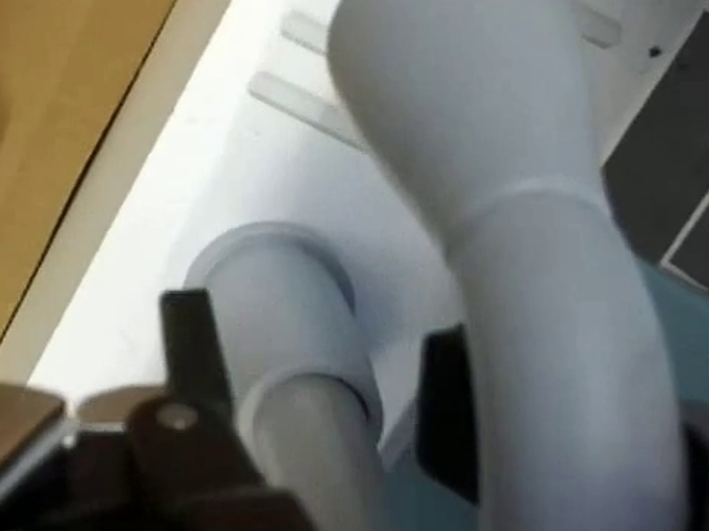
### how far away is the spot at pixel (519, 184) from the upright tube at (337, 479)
Straight-line distance, the upright tube at (337, 479) to the spot at pixel (519, 184): 4.0 inches.

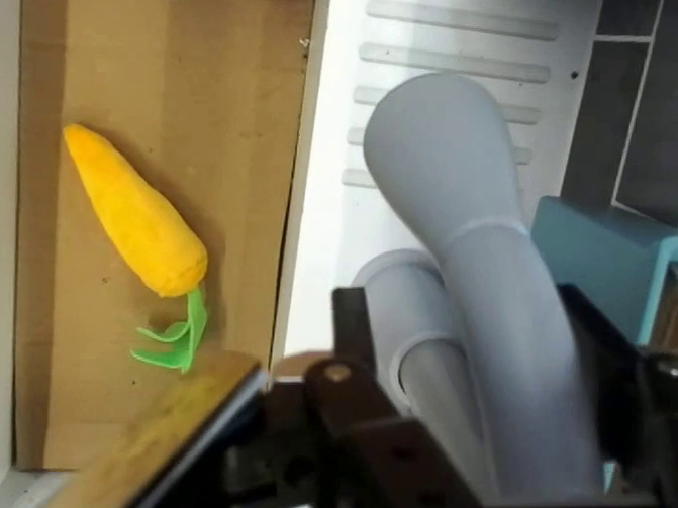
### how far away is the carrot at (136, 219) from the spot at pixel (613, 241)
Straight-line distance, the spot at pixel (613, 241) to the carrot at (136, 219): 10.0 inches.

